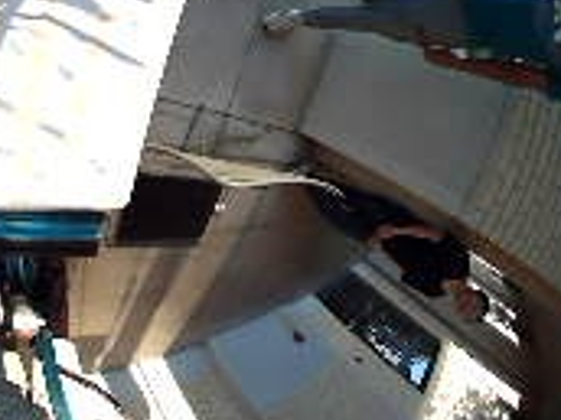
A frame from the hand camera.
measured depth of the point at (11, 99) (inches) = 5.5
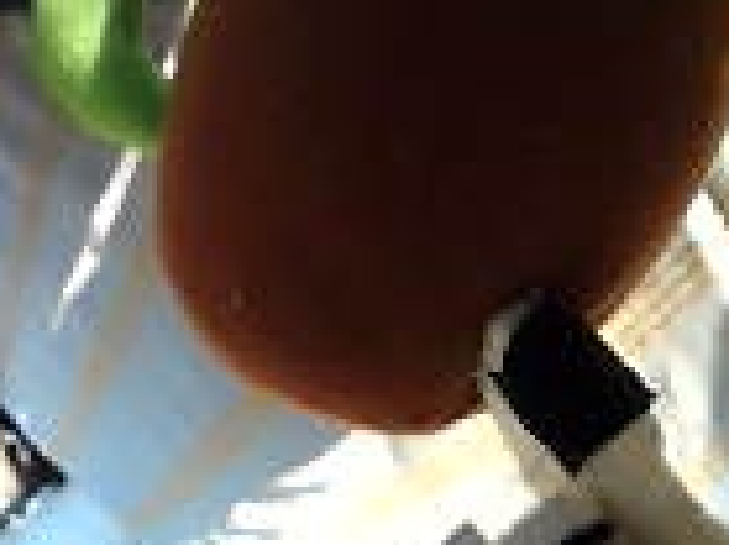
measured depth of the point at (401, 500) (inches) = 5.4
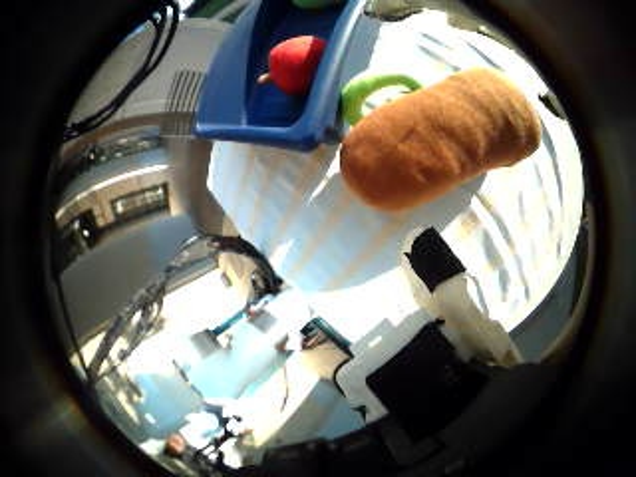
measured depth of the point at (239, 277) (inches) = 97.0
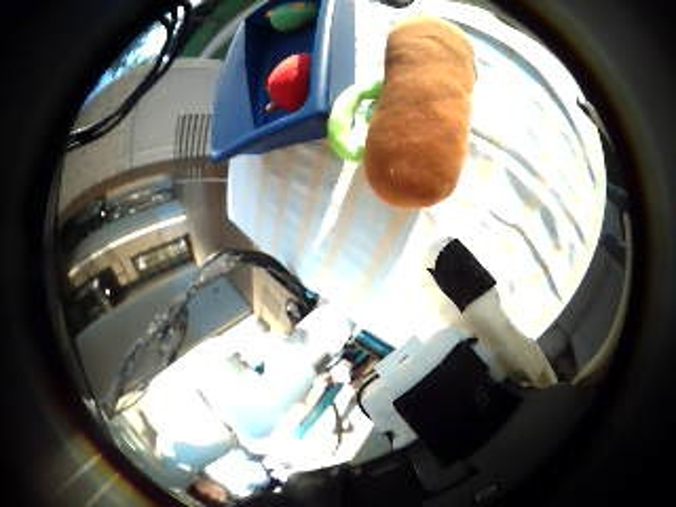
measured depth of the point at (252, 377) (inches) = 7.8
